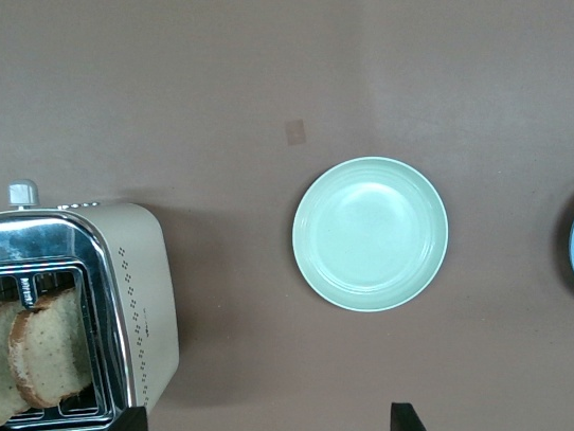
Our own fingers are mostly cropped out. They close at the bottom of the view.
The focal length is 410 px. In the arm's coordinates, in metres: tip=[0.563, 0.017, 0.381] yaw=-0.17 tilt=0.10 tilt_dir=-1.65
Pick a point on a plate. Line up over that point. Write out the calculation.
Plate: at (371, 221)
Spot straight below the gripper: (287, 250)
Gap right in the picture: about 0.109 m
Gap up in the picture: about 0.037 m
Picture right, in the arm's axes = (cos(yaw), sin(yaw)) = (cos(-0.17), sin(-0.17)) = (0.986, -0.169)
Picture up, in the arm's axes = (-sin(yaw), cos(yaw)) = (0.169, 0.986)
Move = gap right * picture right + gap up * picture up = 0.109 * (0.986, -0.169) + 0.037 * (0.169, 0.986) = (0.114, 0.018) m
Goal = tip + move = (0.563, 0.017) + (0.114, 0.018) = (0.677, 0.035) m
Length of the move = sqrt(0.114^2 + 0.018^2) = 0.115 m
Lined up already (within 0.02 m)? 0.115 >= 0.02, so no
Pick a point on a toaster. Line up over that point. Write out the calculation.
Toaster: at (30, 251)
Spot straight below the gripper: (287, 250)
Gap right in the picture: about -0.222 m
Gap up in the picture: about 0.035 m
Picture right, in the arm's axes = (cos(yaw), sin(yaw)) = (cos(-0.17), sin(-0.17)) = (0.986, -0.169)
Picture up, in the arm's axes = (-sin(yaw), cos(yaw)) = (0.169, 0.986)
Move = gap right * picture right + gap up * picture up = -0.222 * (0.986, -0.169) + 0.035 * (0.169, 0.986) = (-0.213, 0.072) m
Goal = tip + move = (0.563, 0.017) + (-0.213, 0.072) = (0.350, 0.089) m
Length of the move = sqrt((-0.213)^2 + 0.072^2) = 0.225 m
Lined up already (within 0.02 m)? 0.225 >= 0.02, so no
